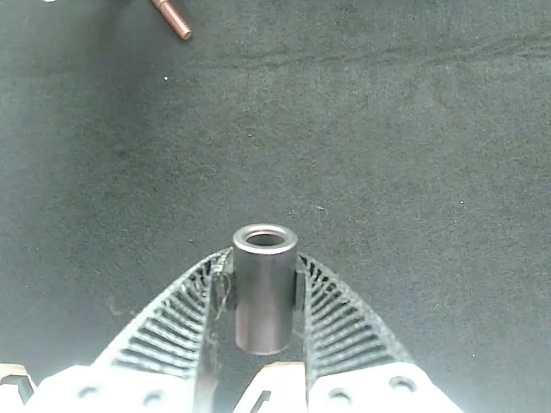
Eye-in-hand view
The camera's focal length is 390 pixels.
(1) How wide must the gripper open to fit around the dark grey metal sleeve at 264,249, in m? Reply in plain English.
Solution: The real width of the dark grey metal sleeve at 264,249 is roughly 0.019 m.
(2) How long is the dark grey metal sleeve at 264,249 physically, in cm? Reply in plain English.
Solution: The real-world length of the dark grey metal sleeve at 264,249 comes to approximately 4.3 cm.
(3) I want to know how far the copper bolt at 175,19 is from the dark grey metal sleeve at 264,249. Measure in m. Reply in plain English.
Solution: In the real scene, the copper bolt at 175,19 and the dark grey metal sleeve at 264,249 are separated by 0.253 m, point to point.
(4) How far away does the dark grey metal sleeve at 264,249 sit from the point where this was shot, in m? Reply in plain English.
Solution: The dark grey metal sleeve at 264,249 has a depth from the camera of 0.116 m.
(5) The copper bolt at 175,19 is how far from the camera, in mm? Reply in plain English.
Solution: In this image, the depth of the copper bolt at 175,19 is roughly 303 mm.
